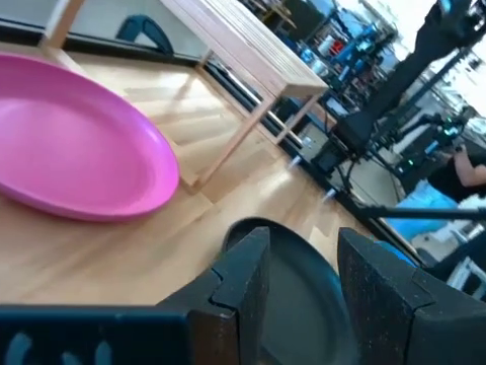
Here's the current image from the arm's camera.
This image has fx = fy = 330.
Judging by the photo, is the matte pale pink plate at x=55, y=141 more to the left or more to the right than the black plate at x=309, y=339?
Left
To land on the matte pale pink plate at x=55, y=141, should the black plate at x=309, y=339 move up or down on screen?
Up
